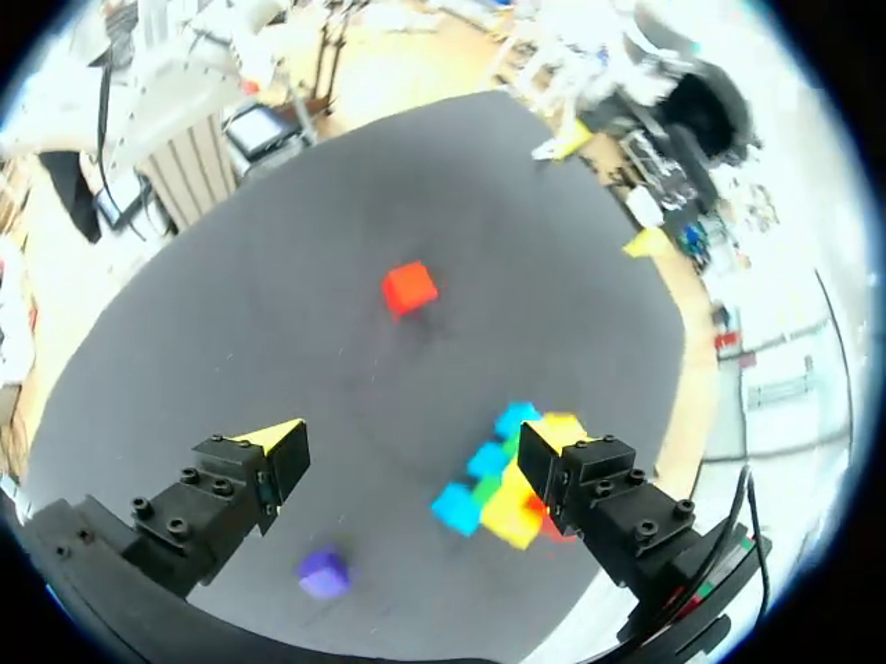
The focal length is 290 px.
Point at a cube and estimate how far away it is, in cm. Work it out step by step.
Position in the image: (407, 287)
Endpoints: (397, 267), (417, 307)
Size in the image = √((417 − 397)² + (307 − 267)²) = 45 px
Physical size ≈ 3.4 cm
Depth = focal length × physical size / size in the image = 290 × 3.4 / 45 = 21.9 cm
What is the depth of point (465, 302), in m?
0.266
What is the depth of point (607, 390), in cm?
31.0
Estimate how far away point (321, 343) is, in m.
0.216
